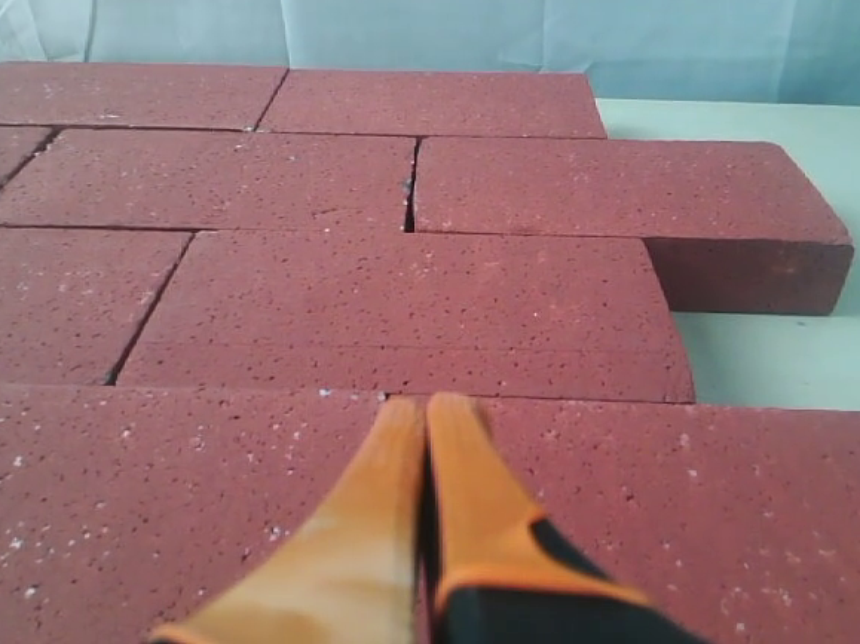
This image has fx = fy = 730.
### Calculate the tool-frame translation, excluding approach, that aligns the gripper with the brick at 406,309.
left by 0.9 centimetres; down by 7.1 centimetres

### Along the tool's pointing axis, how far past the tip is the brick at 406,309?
21.0 centimetres

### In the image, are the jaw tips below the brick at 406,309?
yes

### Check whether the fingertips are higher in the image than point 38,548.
yes

